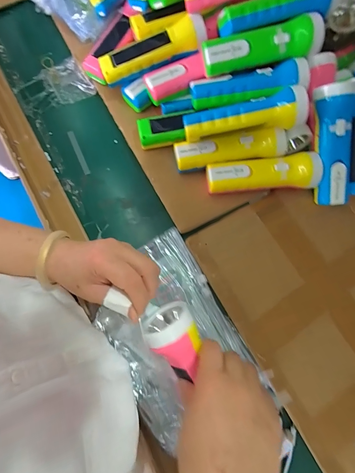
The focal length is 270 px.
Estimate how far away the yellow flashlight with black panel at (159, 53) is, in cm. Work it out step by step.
Endpoints: (103, 77), (205, 25)
Physical size ~ 17.1 cm
Apparent size = sqrt((205 - 103)**2 + (77 - 25)**2) = 114 px
Distance from the camera = focal length * physical size / apparent size = 270 * 17.1 / 114 = 40.5 cm
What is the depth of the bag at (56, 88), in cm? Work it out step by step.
Endpoints: (16, 90), (96, 90)
Physical size ~ 14.2 cm
Apparent size = 96 - 16 = 80 px
Distance from the camera = focal length * physical size / apparent size = 270 * 14.2 / 80 = 47.9 cm
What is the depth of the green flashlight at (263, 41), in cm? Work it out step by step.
Endpoints: (203, 58), (325, 31)
Physical size ~ 17.4 cm
Apparent size = sqrt((325 - 203)**2 + (58 - 31)**2) = 125 px
Distance from the camera = focal length * physical size / apparent size = 270 * 17.4 / 125 = 37.6 cm
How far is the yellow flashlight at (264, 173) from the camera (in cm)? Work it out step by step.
Endpoints: (206, 178), (323, 169)
Physical size ~ 17.7 cm
Apparent size = sqrt((323 - 206)**2 + (178 - 169)**2) = 117 px
Distance from the camera = focal length * physical size / apparent size = 270 * 17.7 / 117 = 40.8 cm
